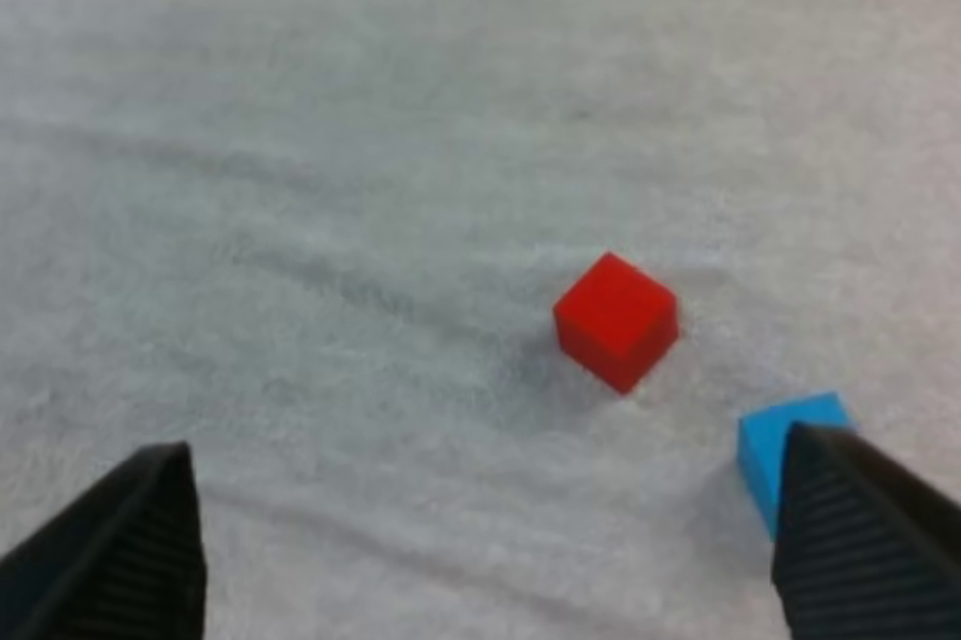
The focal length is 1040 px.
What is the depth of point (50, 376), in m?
0.516
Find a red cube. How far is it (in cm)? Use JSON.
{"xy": [617, 328], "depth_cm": 43.5}
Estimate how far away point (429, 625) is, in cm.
41.8
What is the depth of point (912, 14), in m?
0.537
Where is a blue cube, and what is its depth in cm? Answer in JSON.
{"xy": [762, 430], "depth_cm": 39.4}
